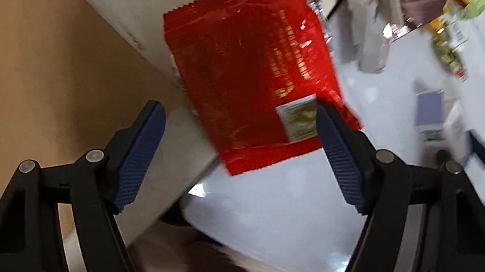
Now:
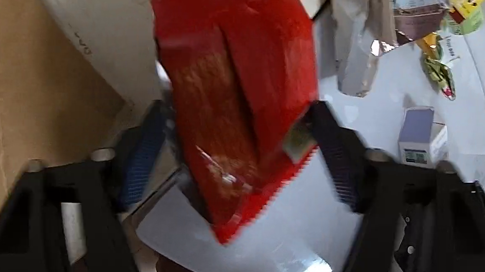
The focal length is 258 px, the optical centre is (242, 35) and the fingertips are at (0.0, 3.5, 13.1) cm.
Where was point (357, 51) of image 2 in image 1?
[372, 35]
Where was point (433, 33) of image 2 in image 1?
[438, 18]
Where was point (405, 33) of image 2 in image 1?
[413, 19]
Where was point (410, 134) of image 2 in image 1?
[424, 118]
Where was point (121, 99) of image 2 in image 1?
[174, 85]
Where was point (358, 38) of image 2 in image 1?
[371, 23]
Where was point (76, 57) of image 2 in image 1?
[129, 52]
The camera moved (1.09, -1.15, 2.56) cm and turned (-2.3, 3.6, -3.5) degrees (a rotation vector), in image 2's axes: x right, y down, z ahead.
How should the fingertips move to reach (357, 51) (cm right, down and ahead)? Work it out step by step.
Same point in image 1: (372, 35)
Lens distortion: large, but it has little effect on this depth
Corrected for the turn = (372, 35) rotated by (2.3, -3.6, 3.5) degrees = (352, 32)
Parallax in y = 32 - 51 = -19 px
Pixels from centre = 32 - 35 = -3 px
Depth = (focal length × move down - pixels from centre × move ahead) / parallax = (258 × (-1.15) - (-3) × 2.56) / (-19) = (-296.7 - (-7.68)) / (-19) = -289.02 / (-19) = 15.2 cm
Right of the camera ≈ 7.3 cm
Down from the camera ≈ 1.1 cm
From the fingertips = (right, down, depth) - fingertips = (7.3, 1.1, 15.2) - (0.0, 3.5, 13.1) = (7.3, -2.4, 2.1) cm
Between the fingers? no
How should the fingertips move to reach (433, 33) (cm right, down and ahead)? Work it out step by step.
Same point in image 1: (438, 18)
Lens distortion: too large to triangulate
Depth by eye ≈ 22.3 cm
Right of the camera ≈ 20.7 cm
Down from the camera ≈ -0.2 cm
From the fingertips = (right, down, depth) - fingertips = (20.7, -0.2, 22.3) - (0.0, 3.5, 13.1) = (20.7, -3.7, 9.2) cm
Between the fingers? no
